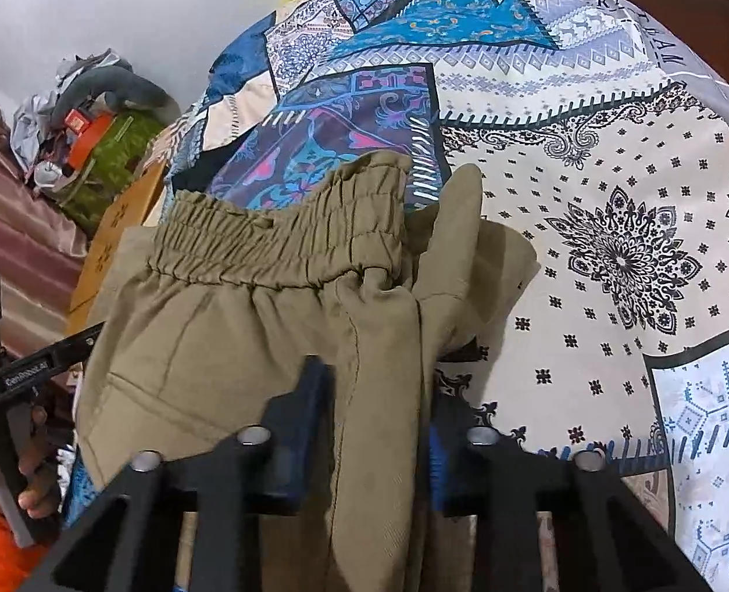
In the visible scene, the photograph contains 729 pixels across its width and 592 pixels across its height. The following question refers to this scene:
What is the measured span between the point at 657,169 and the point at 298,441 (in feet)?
0.81

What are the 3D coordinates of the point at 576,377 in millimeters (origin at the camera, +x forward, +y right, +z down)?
(120, 82, 33)

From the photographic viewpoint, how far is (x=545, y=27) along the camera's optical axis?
27.4 cm

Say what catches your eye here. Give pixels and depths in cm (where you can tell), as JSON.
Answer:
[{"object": "gathered elastic waistband", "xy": [281, 240]}, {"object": "khaki pants", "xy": [257, 339]}, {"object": "patchwork bedspread", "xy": [635, 200], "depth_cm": 17.8}]

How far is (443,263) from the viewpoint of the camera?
0.13 m

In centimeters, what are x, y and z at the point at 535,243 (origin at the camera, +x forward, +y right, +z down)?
(17.0, 8.8, -2.6)

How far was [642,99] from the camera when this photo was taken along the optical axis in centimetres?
19.0

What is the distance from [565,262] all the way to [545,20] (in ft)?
1.06

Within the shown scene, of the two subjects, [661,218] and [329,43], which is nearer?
[661,218]

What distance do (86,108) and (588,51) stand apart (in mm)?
1827

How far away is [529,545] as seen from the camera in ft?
0.15

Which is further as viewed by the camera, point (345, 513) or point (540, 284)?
point (540, 284)

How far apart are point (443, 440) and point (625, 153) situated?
23.9cm

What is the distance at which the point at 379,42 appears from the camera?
0.990ft

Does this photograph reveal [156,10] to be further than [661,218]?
Yes

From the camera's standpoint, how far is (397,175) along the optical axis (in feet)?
0.52

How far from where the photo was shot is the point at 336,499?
3.62 inches

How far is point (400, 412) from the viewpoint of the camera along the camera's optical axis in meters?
0.10
